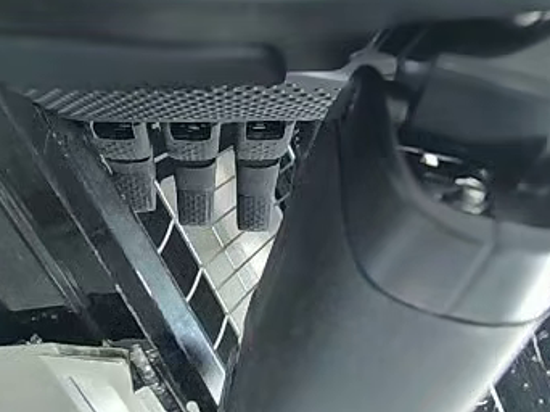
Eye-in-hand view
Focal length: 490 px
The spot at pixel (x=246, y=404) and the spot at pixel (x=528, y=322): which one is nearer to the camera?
the spot at pixel (x=528, y=322)

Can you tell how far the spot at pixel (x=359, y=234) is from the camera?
around 6.9 cm

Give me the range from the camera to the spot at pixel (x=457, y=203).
around 6.4 cm

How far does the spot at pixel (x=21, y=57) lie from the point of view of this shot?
around 5.9 cm

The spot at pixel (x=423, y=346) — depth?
around 7.5 cm

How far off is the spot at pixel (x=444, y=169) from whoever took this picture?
around 6.7 cm

